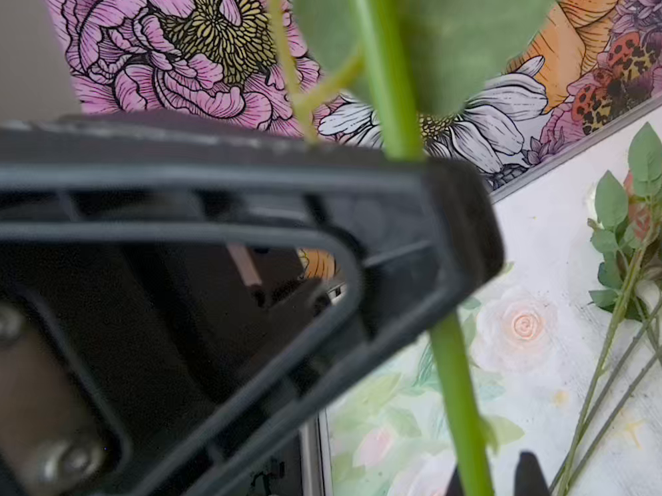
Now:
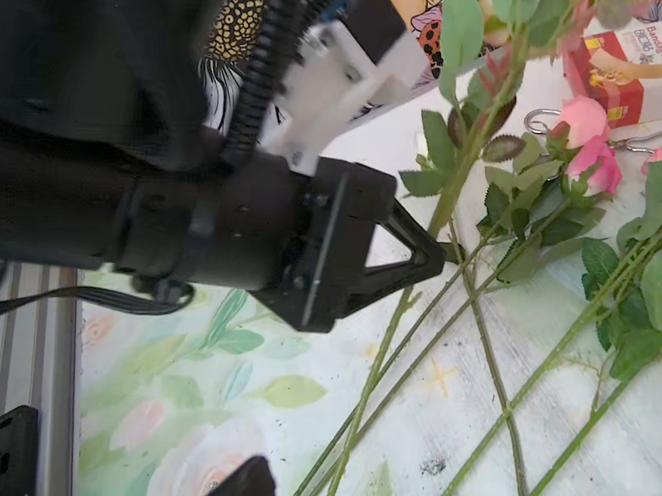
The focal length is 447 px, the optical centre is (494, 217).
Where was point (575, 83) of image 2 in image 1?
out of view
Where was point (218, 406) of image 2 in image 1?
[433, 438]
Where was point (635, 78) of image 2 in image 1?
out of view
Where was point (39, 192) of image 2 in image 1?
moved
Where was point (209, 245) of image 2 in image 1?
moved
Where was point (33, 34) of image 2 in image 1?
moved
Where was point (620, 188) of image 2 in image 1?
out of view
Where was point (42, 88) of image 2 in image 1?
moved
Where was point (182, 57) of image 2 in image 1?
moved
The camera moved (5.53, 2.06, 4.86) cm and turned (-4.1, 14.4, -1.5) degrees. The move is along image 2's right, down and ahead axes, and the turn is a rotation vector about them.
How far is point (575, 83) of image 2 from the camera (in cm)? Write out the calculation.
Match in image 1: out of view, so can't triangulate
Depth by eye ≈ 49.1 cm
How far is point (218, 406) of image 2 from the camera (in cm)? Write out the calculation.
Match in image 1: (433, 438)
Lens distortion: small, but non-square pixels can throw off triangulation
Depth by eye ≈ 35.7 cm
